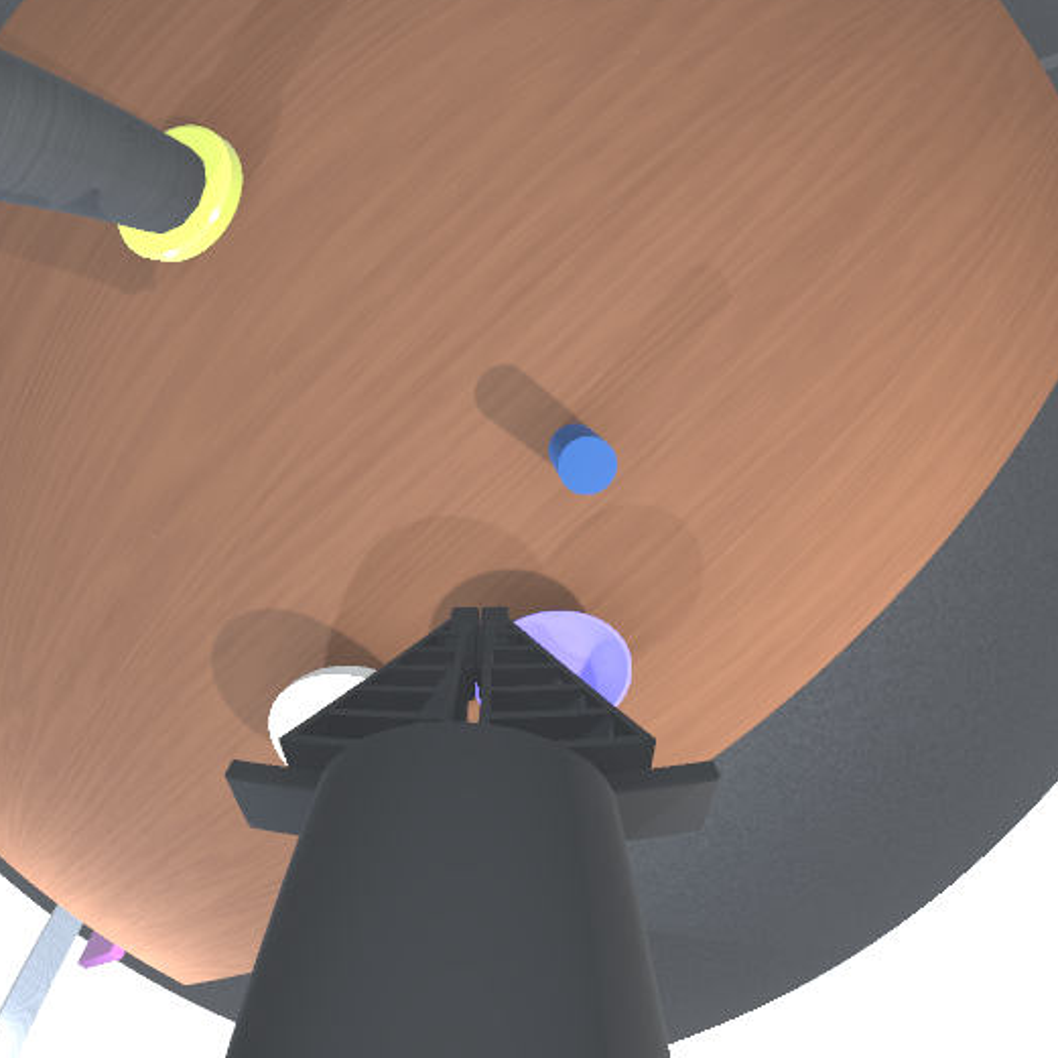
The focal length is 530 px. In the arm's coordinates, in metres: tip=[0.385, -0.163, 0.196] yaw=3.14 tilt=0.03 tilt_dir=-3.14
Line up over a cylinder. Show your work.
Cylinder: at (581, 459)
Spot straight below the gripper: (483, 491)
Error right in the image ~ 0.052 m
Error up in the image ~ 0.027 m
Image right, in the arm's axes = (cos(yaw), sin(yaw)) = (cos(3.14), sin(3.14)) = (-1.000, 0.002)
Image up, in the arm's axes = (-sin(yaw), cos(yaw)) = (-0.002, -1.000)
Move = error right * image right + error up * image up = 0.052 * (-1.000, 0.002) + 0.027 * (-0.002, -1.000) = (-0.052, -0.027) m
Target = tip + move = (0.385, -0.163) + (-0.052, -0.027) = (0.333, -0.190) m
Length of the move = sqrt((-0.052)**2 + (-0.027)**2) = 0.059 m
Lined up before the move (within 0.02 m)? 0.059 >= 0.02, so no
